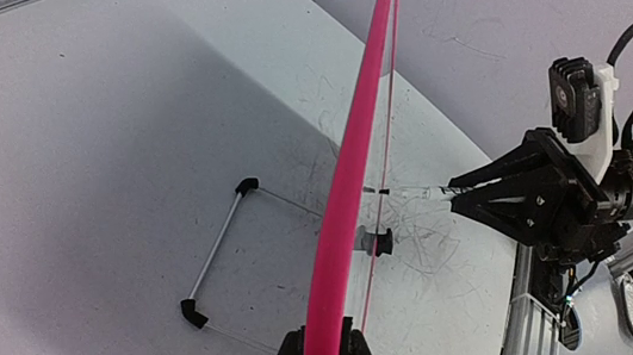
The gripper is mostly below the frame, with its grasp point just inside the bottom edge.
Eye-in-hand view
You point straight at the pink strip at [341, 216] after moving 0 centimetres right and 4 centimetres up.
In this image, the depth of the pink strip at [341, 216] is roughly 7 centimetres.
